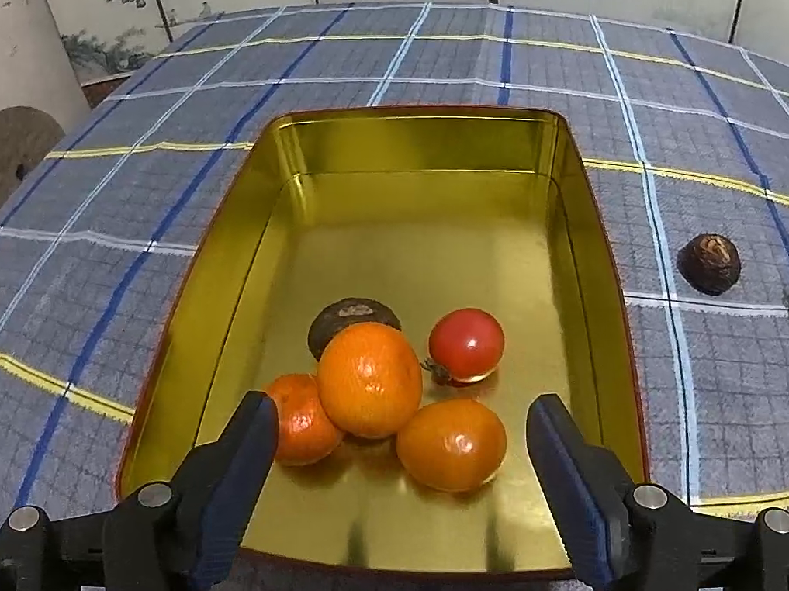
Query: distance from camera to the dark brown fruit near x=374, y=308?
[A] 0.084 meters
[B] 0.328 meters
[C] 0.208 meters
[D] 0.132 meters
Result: C
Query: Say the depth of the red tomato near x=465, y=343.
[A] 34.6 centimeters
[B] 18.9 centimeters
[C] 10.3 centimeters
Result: B
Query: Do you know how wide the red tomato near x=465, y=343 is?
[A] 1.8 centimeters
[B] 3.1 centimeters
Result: B
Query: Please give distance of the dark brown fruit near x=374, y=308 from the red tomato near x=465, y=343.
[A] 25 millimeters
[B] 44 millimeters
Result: B
